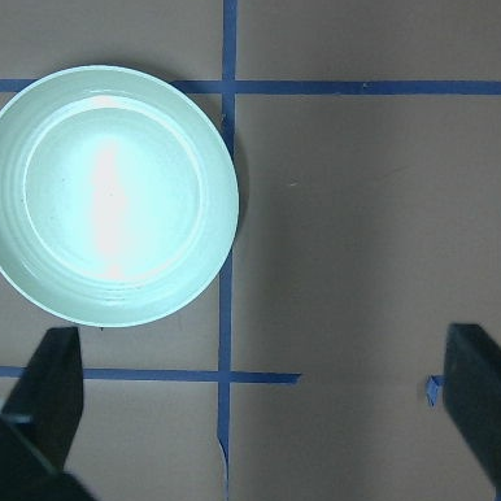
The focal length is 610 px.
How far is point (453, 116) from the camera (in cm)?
44.6
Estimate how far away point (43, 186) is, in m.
0.462
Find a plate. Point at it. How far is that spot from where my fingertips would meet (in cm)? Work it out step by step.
Where the fingertips would meet: at (261, 341), depth ≈ 15.9 cm
Plate: at (105, 195), depth ≈ 46.4 cm
Forward = object depth - fingertip depth = 46.4 - 15.9 = 30.5 cm
Right of the fingertips ≈ -9.7 cm
Down from the fingertips ≈ -3.8 cm
Distance = √(forward² + right² + down²) = √(30.5² + (-9.7)² + (-3.8)²) = 32.2 cm
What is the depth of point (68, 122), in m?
0.450
